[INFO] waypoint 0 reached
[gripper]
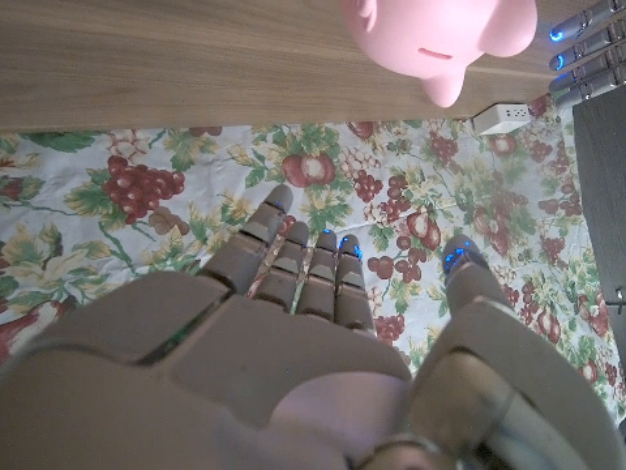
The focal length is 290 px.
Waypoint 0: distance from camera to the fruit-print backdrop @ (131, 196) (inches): 17.0
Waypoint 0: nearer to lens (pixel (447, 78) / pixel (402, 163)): pixel (447, 78)
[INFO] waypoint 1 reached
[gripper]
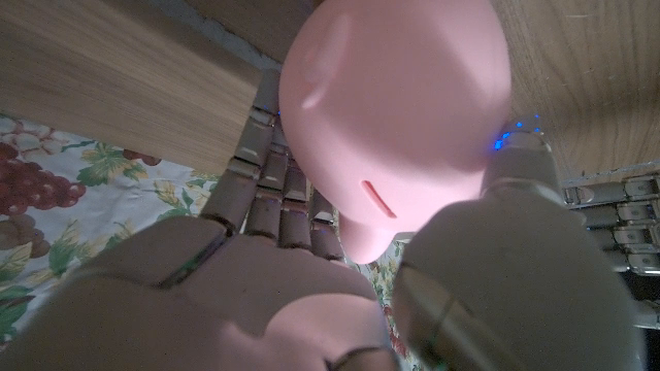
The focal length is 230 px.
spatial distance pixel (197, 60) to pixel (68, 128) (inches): 9.1
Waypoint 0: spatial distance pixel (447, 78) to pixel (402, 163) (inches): 14.5
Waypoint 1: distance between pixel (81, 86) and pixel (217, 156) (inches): 5.7
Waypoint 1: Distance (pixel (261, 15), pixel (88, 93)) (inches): 8.2
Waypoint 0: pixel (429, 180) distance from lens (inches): 24.0
